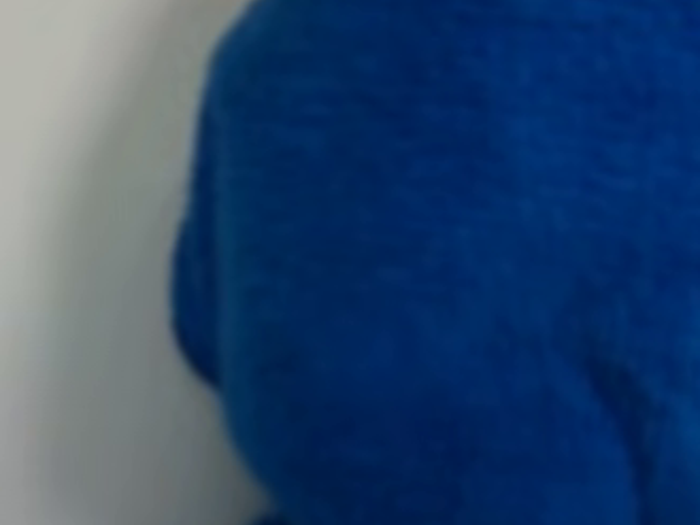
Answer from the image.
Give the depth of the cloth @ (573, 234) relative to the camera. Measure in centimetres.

11.0

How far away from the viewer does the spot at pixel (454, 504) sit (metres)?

0.110

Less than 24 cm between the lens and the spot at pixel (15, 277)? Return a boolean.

True

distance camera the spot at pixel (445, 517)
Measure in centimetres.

11.1

